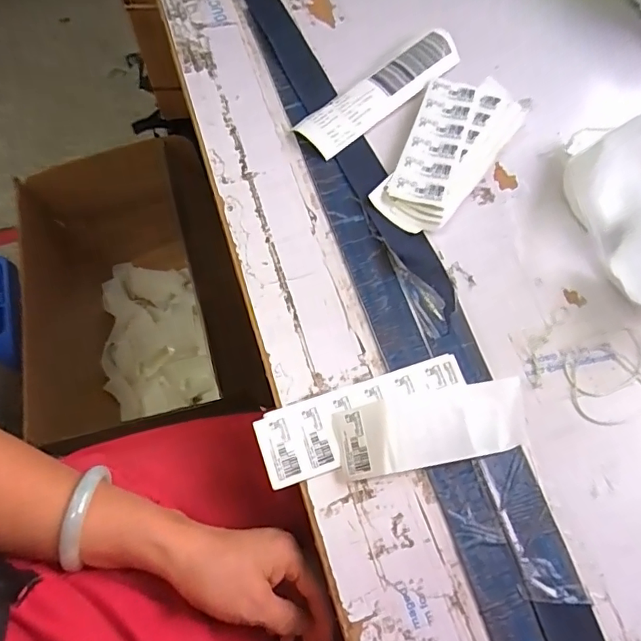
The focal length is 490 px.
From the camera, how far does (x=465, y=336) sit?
1.308 feet

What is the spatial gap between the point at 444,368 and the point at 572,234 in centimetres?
17.9

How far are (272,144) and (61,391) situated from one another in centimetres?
76.6

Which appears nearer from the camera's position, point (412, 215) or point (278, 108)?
point (412, 215)

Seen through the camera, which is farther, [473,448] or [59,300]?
[59,300]

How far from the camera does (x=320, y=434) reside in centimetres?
36.6

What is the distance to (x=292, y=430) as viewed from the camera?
367 mm

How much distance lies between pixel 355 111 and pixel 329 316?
0.693ft

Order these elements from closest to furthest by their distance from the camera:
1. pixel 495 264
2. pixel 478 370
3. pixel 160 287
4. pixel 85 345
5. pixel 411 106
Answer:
pixel 478 370 → pixel 495 264 → pixel 411 106 → pixel 85 345 → pixel 160 287

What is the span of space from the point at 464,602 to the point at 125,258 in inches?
41.26

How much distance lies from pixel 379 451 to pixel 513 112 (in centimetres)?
35.4

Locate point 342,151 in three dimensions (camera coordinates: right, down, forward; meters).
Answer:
(0.021, -0.161, 0.466)

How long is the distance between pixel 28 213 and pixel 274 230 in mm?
731

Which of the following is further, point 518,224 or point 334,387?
point 518,224

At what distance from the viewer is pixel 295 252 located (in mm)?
433

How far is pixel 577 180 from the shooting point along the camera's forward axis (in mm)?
414

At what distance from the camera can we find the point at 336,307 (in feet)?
1.35

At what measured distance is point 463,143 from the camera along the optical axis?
17.97 inches

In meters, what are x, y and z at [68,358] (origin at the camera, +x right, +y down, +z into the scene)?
(-0.519, 0.077, 1.007)

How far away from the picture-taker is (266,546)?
1.153ft

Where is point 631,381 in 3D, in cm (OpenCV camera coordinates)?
(24.6, 4.8, 38.6)

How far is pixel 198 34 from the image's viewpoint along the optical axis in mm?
535

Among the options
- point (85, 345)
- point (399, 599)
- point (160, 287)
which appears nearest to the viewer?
point (399, 599)
